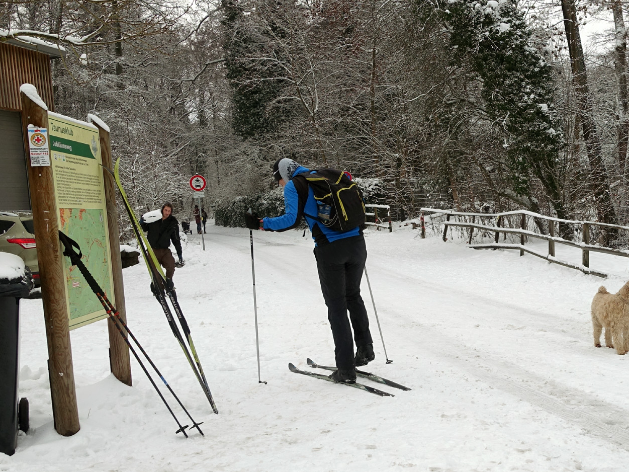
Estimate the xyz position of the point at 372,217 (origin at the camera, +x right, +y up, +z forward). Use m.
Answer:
(2.76, 0.90, 27.86)

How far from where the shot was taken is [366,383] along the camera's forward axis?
5147mm

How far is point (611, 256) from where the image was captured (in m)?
11.9

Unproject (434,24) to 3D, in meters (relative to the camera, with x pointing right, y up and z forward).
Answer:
(3.16, 5.55, 15.21)

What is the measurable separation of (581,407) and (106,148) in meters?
4.24

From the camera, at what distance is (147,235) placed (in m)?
11.8

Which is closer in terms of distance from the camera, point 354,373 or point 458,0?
point 354,373

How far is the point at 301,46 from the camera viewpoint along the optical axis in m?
28.9

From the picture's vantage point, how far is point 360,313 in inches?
212

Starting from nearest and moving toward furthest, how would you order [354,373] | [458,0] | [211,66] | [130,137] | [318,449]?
[318,449]
[354,373]
[458,0]
[130,137]
[211,66]

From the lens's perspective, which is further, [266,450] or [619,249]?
[619,249]

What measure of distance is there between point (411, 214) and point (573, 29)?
41.3 feet

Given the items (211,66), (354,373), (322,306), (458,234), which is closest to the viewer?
(354,373)

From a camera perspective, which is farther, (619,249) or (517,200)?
(517,200)

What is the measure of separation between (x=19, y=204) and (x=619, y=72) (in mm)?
16886

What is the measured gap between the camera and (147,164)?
23738mm

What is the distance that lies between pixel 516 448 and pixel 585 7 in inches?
528

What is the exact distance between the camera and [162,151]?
27133 mm

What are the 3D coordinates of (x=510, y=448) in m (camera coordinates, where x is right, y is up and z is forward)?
(1.15, -1.24, 3.42)

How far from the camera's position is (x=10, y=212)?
37.7 ft

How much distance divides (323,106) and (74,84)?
477 inches

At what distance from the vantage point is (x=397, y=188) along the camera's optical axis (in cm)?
2679

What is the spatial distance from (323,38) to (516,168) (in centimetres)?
1667
